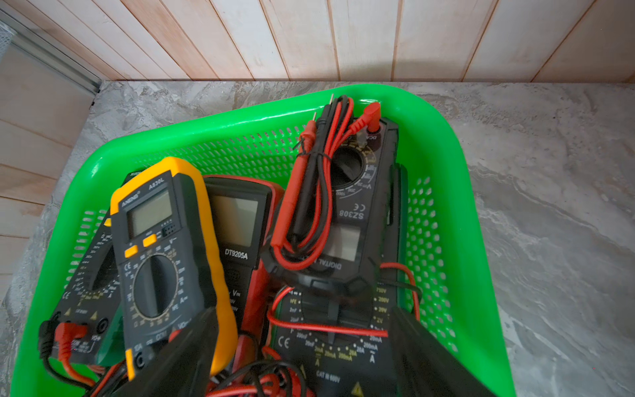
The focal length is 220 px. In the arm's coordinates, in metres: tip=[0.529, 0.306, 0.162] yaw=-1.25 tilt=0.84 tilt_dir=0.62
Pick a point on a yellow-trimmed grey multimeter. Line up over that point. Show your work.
Yellow-trimmed grey multimeter: pixel (164, 237)
Where the gripper would land: (326, 310)
Gap right in the image ≈ -0.105 m
Gap up in the image ≈ 0.039 m
Image right, in the arm's axes = (cos(yaw), sin(yaw)) = (cos(-1.25), sin(-1.25)) = (0.315, -0.949)
Image up, in the arm's axes = (-sin(yaw), cos(yaw)) = (0.949, 0.315)
Move = gap right · image right + gap up · image up = -0.105 · (0.315, -0.949) + 0.039 · (0.949, 0.315) = (0.004, 0.112) m
New position = tip + move = (0.529, 0.306) + (0.004, 0.112) = (0.533, 0.418) m
Distance to move = √(0.004² + 0.112²) = 0.112 m
Lined up before the move (within 0.02 m)? 0.112 ≥ 0.02, so no
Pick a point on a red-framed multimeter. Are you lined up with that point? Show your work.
Red-framed multimeter: pixel (243, 199)
Where the gripper would land: (326, 310)
Gap right in the image ≈ -0.072 m
Gap up in the image ≈ 0.074 m
Image right, in the arm's axes = (cos(yaw), sin(yaw)) = (cos(-1.25), sin(-1.25)) = (0.315, -0.949)
Image up, in the arm's axes = (-sin(yaw), cos(yaw)) = (0.949, 0.315)
Move = gap right · image right + gap up · image up = -0.072 · (0.315, -0.949) + 0.074 · (0.949, 0.315) = (0.048, 0.092) m
New position = tip + move = (0.529, 0.306) + (0.048, 0.092) = (0.577, 0.398) m
Distance to move = √(0.048² + 0.092²) = 0.104 m
Lined up (within 0.02 m)? 0.104 ≥ 0.02, so no
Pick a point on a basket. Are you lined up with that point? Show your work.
Basket: pixel (243, 141)
Where the gripper would land: (326, 310)
Gap right in the image ≈ -0.081 m
Gap up in the image ≈ 0.130 m
Image right, in the arm's axes = (cos(yaw), sin(yaw)) = (cos(-1.25), sin(-1.25)) = (0.315, -0.949)
Image up, in the arm's axes = (-sin(yaw), cos(yaw)) = (0.949, 0.315)
Move = gap right · image right + gap up · image up = -0.081 · (0.315, -0.949) + 0.130 · (0.949, 0.315) = (0.098, 0.118) m
New position = tip + move = (0.529, 0.306) + (0.098, 0.118) = (0.627, 0.424) m
Distance to move = √(0.098² + 0.118²) = 0.153 m
Lined up (within 0.02 m)? 0.153 ≥ 0.02, so no
